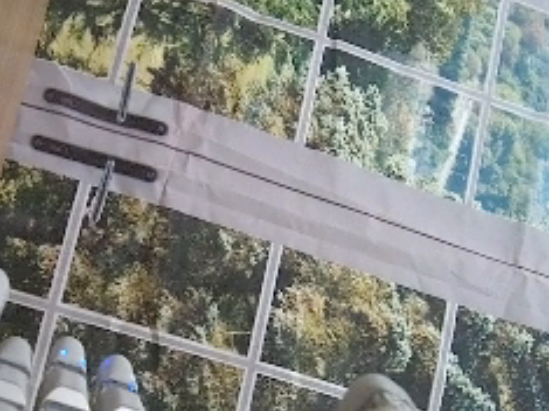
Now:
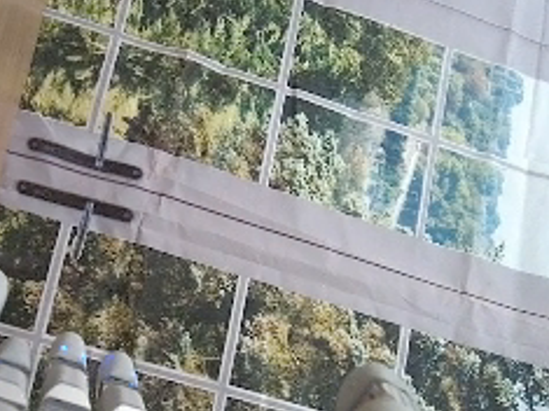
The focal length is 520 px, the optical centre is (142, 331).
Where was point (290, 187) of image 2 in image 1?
[329, 147]
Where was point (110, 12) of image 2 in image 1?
out of view
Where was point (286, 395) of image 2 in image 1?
[321, 374]
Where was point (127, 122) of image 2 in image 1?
[152, 73]
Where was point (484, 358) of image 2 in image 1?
[537, 337]
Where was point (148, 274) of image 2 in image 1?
[173, 239]
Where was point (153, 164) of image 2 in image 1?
[179, 119]
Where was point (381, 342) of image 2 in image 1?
[426, 318]
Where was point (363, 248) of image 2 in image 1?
[406, 215]
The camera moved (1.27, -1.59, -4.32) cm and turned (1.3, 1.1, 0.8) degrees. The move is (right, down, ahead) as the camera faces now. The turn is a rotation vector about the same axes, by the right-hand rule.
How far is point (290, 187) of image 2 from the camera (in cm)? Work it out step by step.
In image 1: (329, 147)
Lens distortion: small, but non-square pixels can throw off triangulation
Depth by eye: about 59.3 cm
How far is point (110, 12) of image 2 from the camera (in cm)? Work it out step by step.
In image 1: out of view, so can't triangulate
Depth by eye: about 59.6 cm
